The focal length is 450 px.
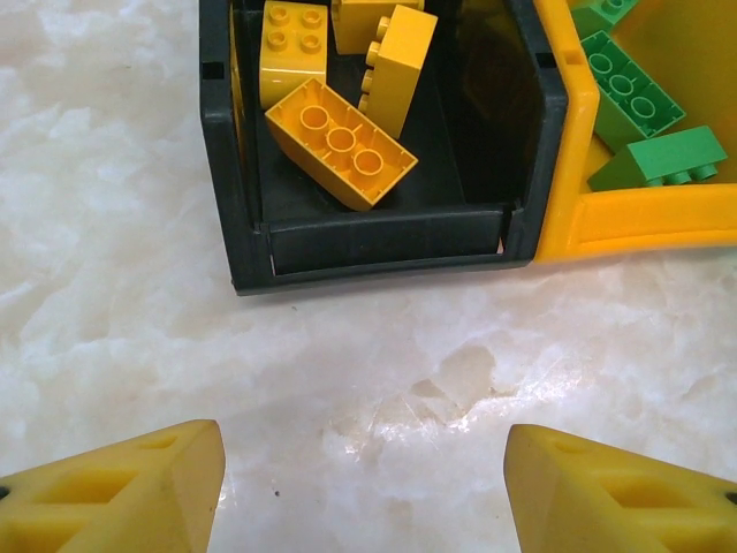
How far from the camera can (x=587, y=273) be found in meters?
0.221

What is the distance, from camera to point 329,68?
0.240 metres

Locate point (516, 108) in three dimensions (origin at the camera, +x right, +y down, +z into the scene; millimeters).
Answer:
(58, -64, 169)

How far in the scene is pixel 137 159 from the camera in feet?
0.699

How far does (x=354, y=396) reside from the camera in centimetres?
18.9

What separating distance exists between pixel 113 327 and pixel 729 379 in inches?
10.98

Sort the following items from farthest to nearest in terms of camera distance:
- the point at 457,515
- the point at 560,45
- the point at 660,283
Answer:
the point at 660,283, the point at 457,515, the point at 560,45

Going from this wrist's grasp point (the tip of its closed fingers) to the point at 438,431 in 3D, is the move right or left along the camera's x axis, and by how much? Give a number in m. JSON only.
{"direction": "right", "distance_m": 0.031}

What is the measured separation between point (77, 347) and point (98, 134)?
0.103 meters

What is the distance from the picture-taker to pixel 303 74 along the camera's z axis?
0.213m

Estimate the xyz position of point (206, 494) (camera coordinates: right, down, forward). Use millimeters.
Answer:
(-30, 41, 86)

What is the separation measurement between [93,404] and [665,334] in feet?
0.836

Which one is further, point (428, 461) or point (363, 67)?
point (363, 67)

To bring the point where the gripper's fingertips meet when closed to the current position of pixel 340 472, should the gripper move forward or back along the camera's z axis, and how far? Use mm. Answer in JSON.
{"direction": "forward", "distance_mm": 85}

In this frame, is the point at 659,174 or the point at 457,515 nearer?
the point at 457,515

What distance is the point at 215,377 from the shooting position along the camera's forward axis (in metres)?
0.185

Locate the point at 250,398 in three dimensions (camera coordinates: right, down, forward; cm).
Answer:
(-4.5, 4.8, 18.4)

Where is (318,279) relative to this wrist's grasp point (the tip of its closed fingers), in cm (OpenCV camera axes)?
(-1.7, -3.5, 7.9)

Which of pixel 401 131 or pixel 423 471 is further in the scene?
pixel 401 131

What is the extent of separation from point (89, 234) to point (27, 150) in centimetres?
5.4

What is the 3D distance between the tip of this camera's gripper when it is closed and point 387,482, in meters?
0.098

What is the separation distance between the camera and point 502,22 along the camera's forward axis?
0.172 metres

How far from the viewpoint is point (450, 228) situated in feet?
0.573

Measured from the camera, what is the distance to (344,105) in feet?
0.668

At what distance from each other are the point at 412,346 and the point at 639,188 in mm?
115

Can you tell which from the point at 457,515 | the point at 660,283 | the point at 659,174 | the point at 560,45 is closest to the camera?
the point at 560,45

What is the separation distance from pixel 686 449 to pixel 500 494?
0.089 metres
